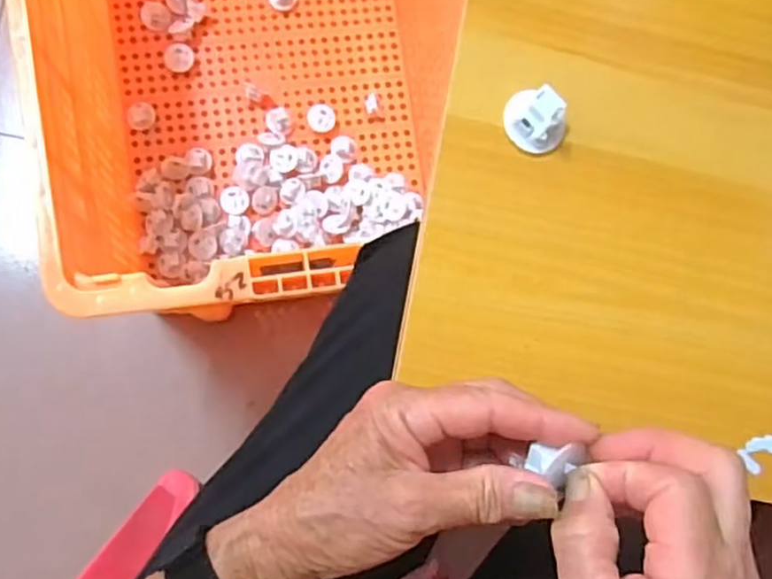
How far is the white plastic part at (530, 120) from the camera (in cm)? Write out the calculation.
Opposite edges: (538, 86), (538, 156)
Physical size: about 3.6 cm
Apparent size = 156 - 86 = 70 px
Focal length: about 700 px
Depth = focal length * physical size / apparent size = 700 * 3.6 / 70 = 36.0 cm
